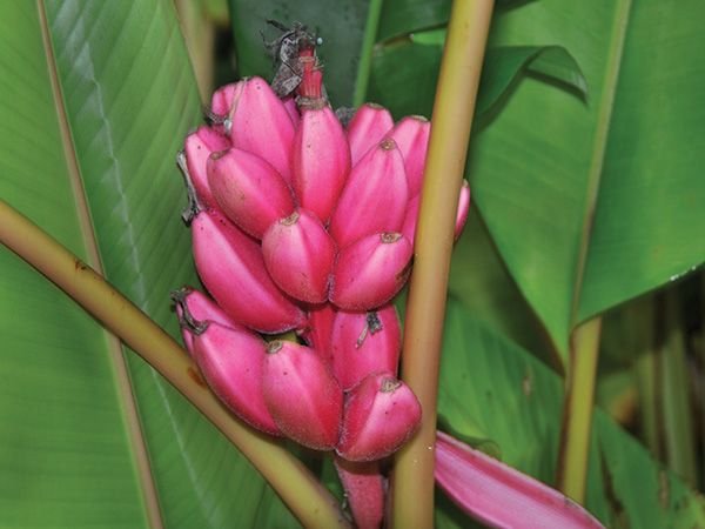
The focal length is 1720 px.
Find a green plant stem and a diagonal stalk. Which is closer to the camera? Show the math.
Green plant stem: pixel (676, 394), depth ≈ 131.3 cm
Diagonal stalk: pixel (579, 409), depth ≈ 103.3 cm
Depths: 103.3 < 131.3
Answer: diagonal stalk
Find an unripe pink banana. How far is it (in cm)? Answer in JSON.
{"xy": [240, 275], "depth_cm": 83.7}
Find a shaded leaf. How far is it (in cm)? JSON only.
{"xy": [494, 78], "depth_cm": 93.6}
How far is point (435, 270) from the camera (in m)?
0.822
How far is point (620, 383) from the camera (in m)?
1.393
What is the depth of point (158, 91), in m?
0.919
